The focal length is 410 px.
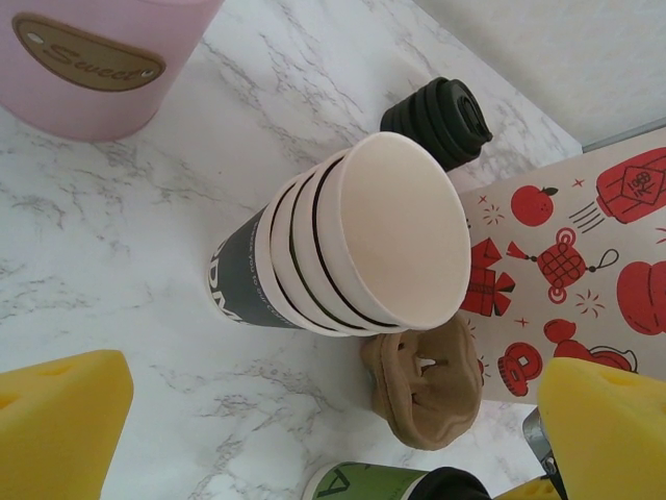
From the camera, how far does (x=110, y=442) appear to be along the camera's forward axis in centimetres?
8.8

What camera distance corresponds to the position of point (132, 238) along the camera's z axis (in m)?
0.257

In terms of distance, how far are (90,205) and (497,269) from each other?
343mm

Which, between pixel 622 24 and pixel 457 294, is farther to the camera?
pixel 622 24

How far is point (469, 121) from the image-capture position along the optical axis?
15.52 inches

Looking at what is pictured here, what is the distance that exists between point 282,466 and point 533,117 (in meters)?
0.670

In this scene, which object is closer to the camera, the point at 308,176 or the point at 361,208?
the point at 308,176

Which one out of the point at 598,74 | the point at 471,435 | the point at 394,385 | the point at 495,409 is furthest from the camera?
the point at 598,74

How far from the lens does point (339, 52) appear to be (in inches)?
16.31

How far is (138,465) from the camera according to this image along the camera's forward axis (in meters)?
0.234

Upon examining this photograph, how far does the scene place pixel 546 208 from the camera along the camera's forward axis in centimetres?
35.6

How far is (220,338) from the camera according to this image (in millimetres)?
279

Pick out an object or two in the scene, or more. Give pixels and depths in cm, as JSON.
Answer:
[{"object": "cup", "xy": [380, 483], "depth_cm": 25.2}]

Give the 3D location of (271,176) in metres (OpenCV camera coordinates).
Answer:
(-0.049, -0.058, 0.331)

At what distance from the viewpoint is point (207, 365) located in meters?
0.270

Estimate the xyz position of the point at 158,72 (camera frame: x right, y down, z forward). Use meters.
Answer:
(-0.086, -0.087, 0.201)

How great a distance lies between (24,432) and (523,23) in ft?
2.287

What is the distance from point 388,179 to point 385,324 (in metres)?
0.077
